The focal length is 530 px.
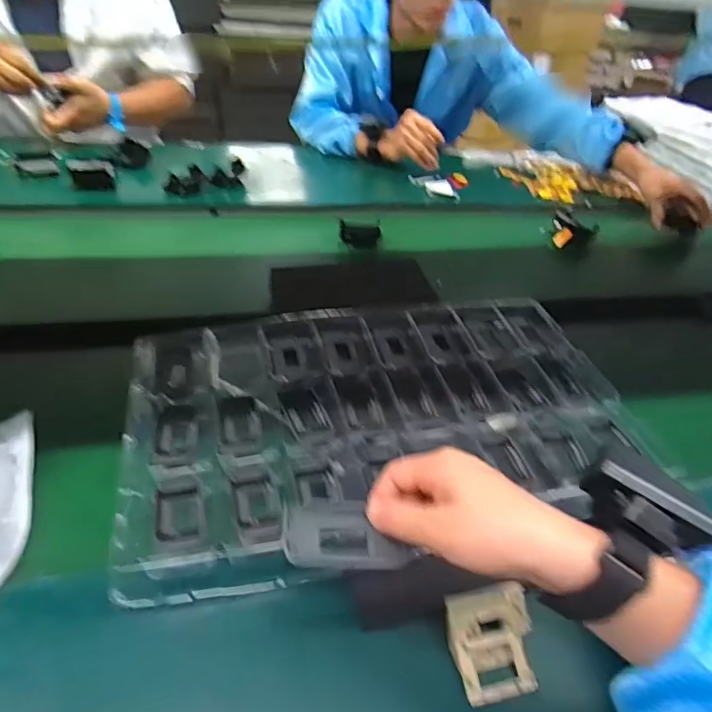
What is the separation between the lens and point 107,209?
1.06 meters

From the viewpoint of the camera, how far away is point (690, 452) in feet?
2.51

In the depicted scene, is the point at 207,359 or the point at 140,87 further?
the point at 140,87

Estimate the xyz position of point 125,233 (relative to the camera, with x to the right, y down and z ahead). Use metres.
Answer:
(-0.476, -0.252, 1.103)

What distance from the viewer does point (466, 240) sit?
1.14m

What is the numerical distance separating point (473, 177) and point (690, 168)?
1.804 feet

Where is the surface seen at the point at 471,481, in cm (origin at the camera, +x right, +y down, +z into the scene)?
(6.6, 7.2, 30.4)

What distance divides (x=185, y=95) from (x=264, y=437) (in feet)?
3.58

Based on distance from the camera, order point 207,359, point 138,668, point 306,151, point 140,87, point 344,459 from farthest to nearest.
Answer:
point 306,151 → point 140,87 → point 207,359 → point 344,459 → point 138,668

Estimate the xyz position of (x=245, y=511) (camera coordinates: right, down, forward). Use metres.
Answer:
(-0.093, 0.132, 0.452)

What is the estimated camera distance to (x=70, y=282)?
108.4 cm

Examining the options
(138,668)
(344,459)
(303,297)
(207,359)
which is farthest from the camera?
(303,297)

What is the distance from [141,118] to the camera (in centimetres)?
126.3

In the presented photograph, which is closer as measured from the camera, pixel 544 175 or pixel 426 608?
pixel 426 608

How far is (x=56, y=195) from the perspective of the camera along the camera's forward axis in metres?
1.00

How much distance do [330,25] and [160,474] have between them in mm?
1123

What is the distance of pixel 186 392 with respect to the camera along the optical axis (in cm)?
56.7

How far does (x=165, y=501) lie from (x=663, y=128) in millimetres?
1475

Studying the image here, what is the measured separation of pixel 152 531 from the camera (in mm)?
418

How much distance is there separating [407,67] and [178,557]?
117.8cm

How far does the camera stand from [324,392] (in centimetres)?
56.8

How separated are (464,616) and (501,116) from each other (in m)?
1.22

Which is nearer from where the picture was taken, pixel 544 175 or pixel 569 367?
pixel 569 367
